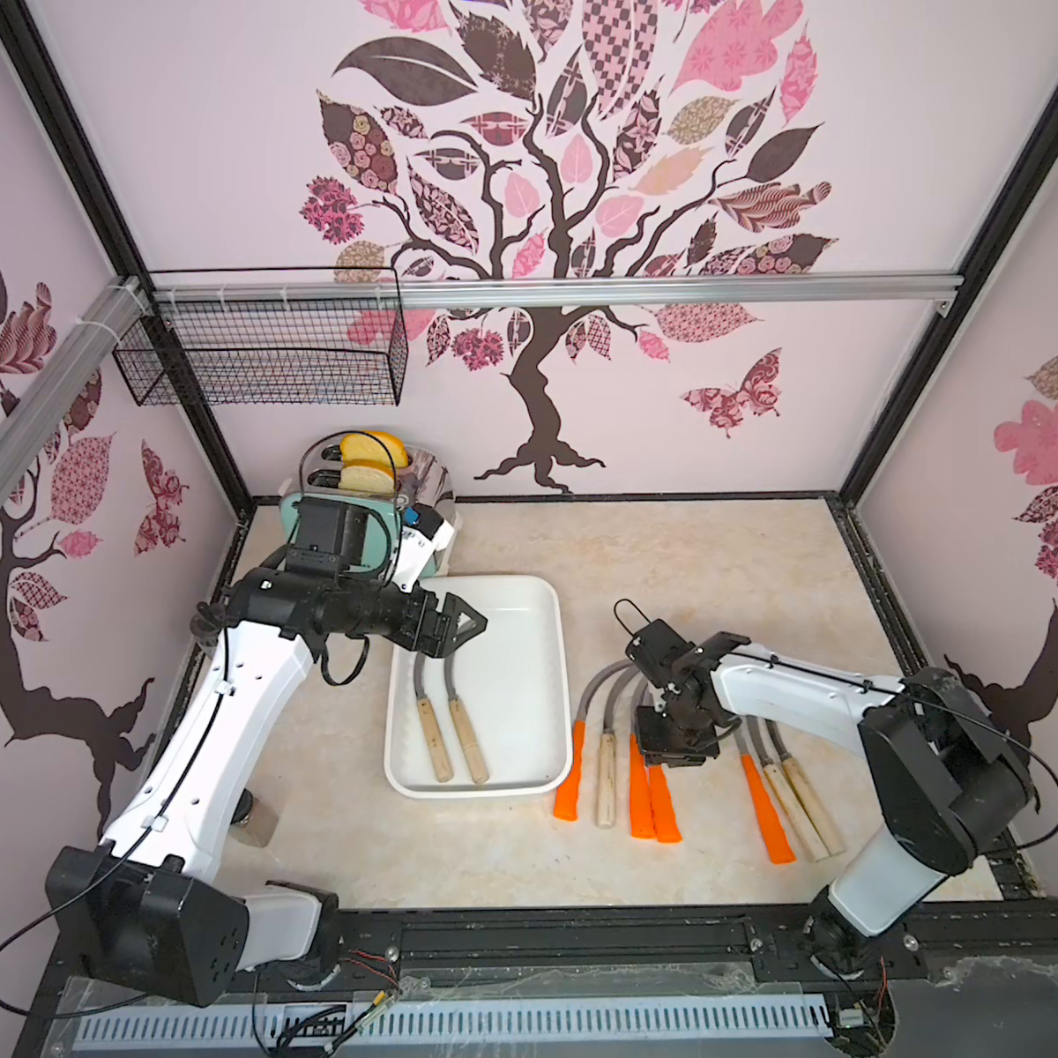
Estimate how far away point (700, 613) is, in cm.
107.5
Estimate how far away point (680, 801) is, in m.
0.872
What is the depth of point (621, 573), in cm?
113.0
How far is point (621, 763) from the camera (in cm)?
90.4
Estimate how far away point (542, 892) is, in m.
0.806
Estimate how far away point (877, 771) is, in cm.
49.0
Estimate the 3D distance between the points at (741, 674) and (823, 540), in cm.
67.4
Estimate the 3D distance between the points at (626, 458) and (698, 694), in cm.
64.7
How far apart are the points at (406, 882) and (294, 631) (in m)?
0.471
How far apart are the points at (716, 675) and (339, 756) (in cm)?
55.9
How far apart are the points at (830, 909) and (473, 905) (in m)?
0.407
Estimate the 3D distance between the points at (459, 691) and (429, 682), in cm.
4.9
